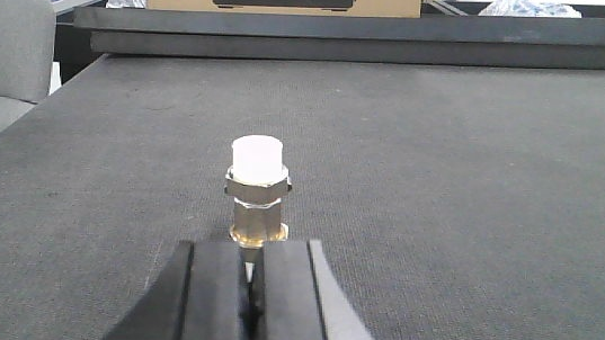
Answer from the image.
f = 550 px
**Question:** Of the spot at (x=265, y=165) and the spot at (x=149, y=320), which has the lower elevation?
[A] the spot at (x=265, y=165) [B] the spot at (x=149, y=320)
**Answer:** [A]

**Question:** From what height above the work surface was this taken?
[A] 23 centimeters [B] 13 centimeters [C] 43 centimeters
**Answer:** [A]

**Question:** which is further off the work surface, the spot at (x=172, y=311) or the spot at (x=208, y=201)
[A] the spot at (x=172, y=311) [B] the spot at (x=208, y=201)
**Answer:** [A]

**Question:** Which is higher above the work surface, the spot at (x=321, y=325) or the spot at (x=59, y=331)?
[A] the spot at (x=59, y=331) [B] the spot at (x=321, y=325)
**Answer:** [B]

